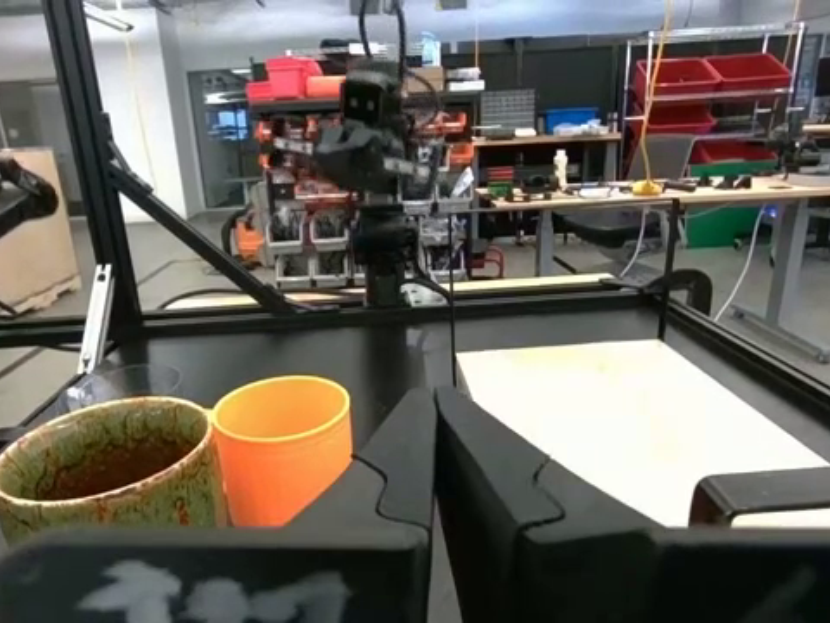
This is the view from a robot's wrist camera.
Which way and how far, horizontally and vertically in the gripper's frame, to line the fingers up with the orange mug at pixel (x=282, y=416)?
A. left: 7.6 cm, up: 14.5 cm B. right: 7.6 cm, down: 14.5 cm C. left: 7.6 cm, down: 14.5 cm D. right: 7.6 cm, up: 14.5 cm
C.

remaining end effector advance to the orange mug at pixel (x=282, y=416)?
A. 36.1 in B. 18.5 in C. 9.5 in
C.

